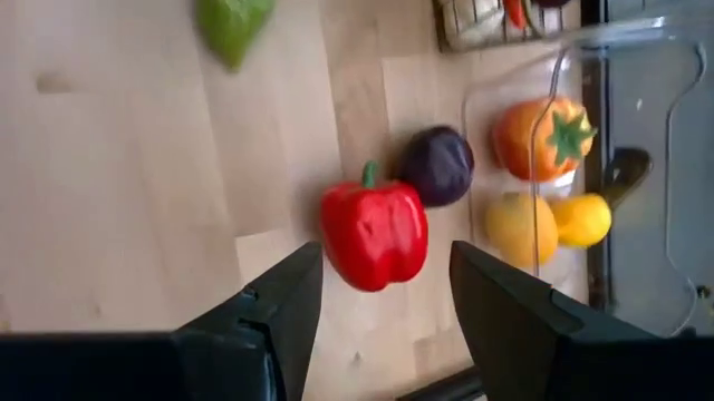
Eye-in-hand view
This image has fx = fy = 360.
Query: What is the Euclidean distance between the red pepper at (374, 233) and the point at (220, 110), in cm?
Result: 14.1 cm
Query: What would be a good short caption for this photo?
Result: Gripper above produce on a wooden surface
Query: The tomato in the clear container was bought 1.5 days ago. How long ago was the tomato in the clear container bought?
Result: 1.5 days ago
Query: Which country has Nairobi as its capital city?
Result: Kenya
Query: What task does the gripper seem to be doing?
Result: Picking up a bell pepper
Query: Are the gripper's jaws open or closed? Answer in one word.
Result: Open
